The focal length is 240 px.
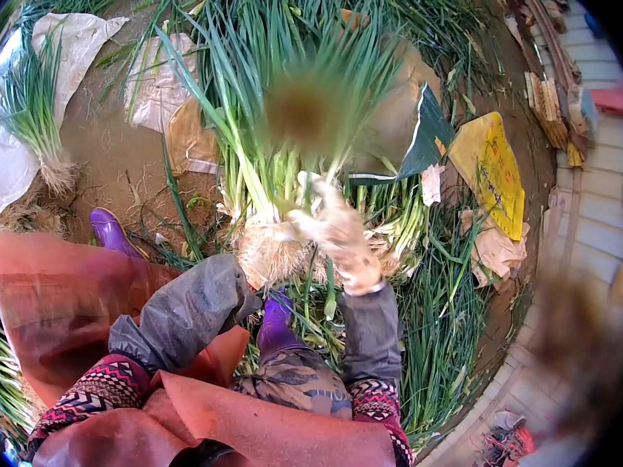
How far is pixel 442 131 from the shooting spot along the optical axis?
1.787ft

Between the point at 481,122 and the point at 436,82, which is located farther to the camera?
the point at 481,122

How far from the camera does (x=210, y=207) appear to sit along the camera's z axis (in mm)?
582

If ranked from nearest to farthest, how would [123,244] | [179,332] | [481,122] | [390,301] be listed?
[179,332] < [390,301] < [123,244] < [481,122]

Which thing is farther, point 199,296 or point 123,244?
point 123,244

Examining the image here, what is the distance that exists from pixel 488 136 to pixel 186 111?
1137 millimetres

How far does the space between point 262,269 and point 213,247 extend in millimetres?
297

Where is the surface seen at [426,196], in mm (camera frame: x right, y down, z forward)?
(281, -87, 527)

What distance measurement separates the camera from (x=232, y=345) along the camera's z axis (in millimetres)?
456

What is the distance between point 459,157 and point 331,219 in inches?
28.85

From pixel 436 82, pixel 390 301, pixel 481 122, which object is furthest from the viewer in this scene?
pixel 481 122

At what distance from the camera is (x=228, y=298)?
298 mm

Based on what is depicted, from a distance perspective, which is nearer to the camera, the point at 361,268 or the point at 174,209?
the point at 361,268

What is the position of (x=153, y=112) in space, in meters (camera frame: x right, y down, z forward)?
(-0.416, -0.325, 0.476)

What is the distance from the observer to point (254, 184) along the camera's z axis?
1.202 feet

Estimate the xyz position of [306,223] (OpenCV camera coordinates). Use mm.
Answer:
(-6, -13, 332)

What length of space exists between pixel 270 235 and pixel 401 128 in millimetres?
397

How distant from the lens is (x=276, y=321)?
1.820ft

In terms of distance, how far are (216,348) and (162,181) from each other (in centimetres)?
44.1

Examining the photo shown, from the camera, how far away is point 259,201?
0.36m

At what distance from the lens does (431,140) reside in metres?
0.50

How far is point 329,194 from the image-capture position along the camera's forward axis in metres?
0.33

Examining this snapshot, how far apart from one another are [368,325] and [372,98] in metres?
0.47
